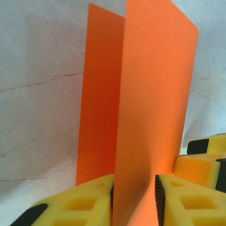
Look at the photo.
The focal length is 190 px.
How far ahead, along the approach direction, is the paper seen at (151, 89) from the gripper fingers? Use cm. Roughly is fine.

2 centimeters.

